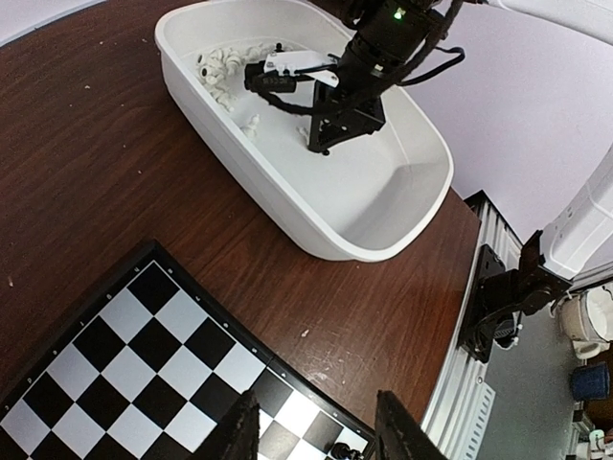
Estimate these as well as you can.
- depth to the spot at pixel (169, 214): 11 inches
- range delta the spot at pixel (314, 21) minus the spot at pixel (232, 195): 4 inches
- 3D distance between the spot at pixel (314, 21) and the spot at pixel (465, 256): 17 inches
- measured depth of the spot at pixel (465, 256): 18 inches
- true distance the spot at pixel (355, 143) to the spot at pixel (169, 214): 11 inches
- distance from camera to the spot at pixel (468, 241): 19 inches
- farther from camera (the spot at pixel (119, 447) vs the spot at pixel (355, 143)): the spot at pixel (355, 143)
